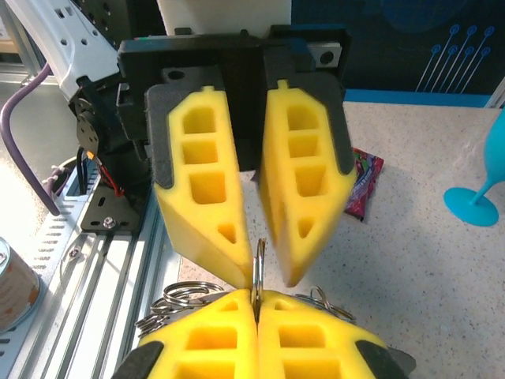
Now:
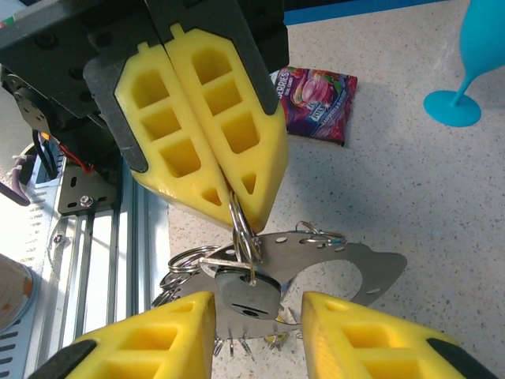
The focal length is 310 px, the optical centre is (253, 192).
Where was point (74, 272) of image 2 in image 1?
[80, 290]
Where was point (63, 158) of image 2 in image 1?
[97, 177]
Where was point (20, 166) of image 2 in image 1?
[56, 177]
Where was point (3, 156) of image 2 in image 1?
[44, 165]
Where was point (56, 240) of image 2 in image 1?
[71, 254]
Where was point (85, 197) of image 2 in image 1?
[109, 219]
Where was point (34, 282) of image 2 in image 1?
[40, 291]
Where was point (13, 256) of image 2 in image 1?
[27, 260]
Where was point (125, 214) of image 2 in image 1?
[142, 243]
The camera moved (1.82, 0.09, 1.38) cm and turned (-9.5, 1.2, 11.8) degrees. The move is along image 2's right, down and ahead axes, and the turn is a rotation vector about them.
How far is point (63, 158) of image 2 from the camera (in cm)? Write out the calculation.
Match in image 1: (97, 177)
Lens distortion: small
Corrected for the turn = (97, 177) rotated by (9.5, -1.2, -11.8) degrees = (82, 159)
Disparity in x = 82 - 63 = 19 px
Pixels from centre = 82 - 253 = -171 px
Depth = (focal length * move right - pixels from centre * move ahead) / disparity = (310 * 1.82 - (-171) * 1.38) / 19 = (564.2 - (-235.98)) / 19 = 800.18 / 19 = 42.1 cm
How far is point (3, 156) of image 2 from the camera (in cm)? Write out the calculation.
Match in image 1: (44, 165)
Lens distortion: small
Corrected for the turn = (44, 165) rotated by (9.5, -1.2, -11.8) degrees = (24, 158)
Disparity in x = 24 - 3 = 21 px
Pixels from centre = 24 - 253 = -229 px
Depth = (focal length * move right - pixels from centre * move ahead) / disparity = (310 * 1.82 - (-229) * 1.38) / 21 = (564.2 - (-316.02)) / 21 = 880.22 / 21 = 41.9 cm
